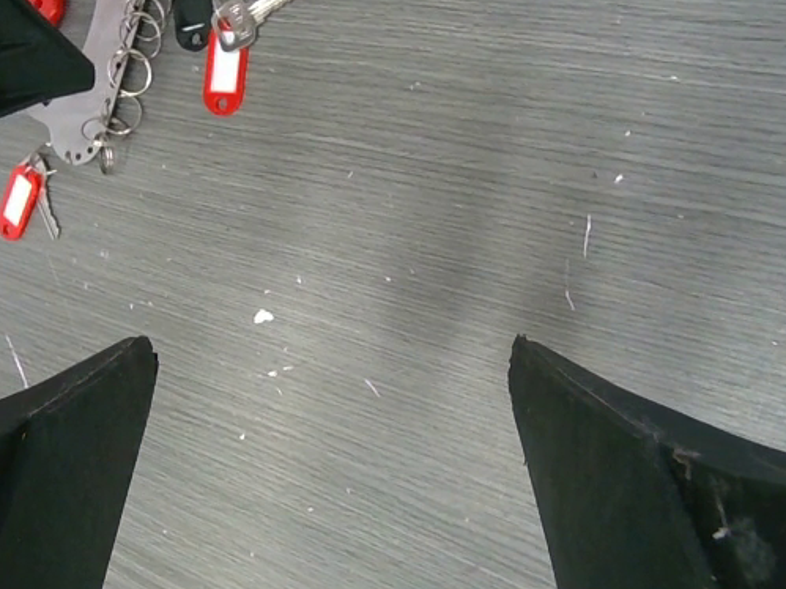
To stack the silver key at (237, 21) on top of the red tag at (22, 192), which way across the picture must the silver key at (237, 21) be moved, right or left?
left

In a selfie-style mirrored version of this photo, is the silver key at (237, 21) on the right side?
yes

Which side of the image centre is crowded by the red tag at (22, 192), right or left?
left

